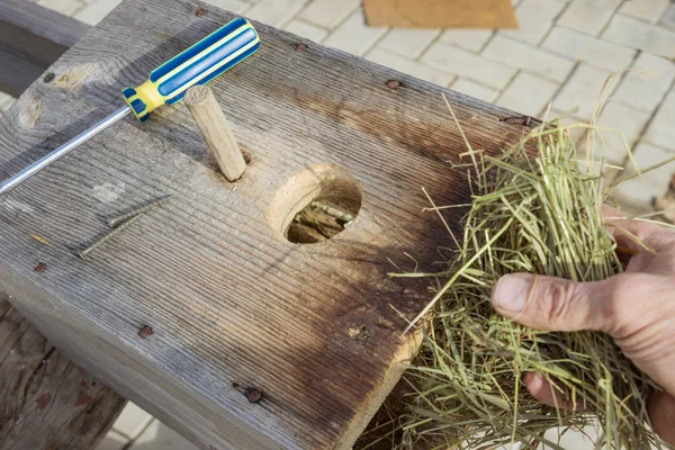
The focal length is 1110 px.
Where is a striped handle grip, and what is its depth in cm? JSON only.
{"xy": [194, 68], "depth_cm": 63.6}
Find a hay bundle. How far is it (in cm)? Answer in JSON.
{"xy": [505, 350], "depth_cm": 54.5}
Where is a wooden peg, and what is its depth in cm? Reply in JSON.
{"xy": [216, 131], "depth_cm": 58.2}
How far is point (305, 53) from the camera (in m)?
0.67
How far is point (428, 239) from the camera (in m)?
0.58
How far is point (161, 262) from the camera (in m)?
0.59
